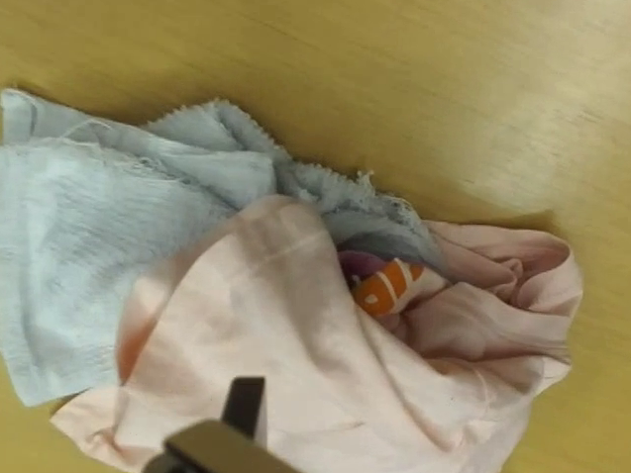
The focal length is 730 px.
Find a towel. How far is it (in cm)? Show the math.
Location: (399, 398)
Opposite edges: (122, 317), (546, 386)
Size in pixels = sqrt((546 - 122)^2 + (386 - 317)^2) = 430 px
Physical size ≈ 22.5 cm
Distance from the camera = focal length * physical size / size in pixels = 730 * 22.5 / 430 = 38.2 cm
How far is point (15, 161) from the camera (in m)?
0.38
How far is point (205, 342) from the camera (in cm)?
35.0
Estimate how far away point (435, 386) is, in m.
0.37
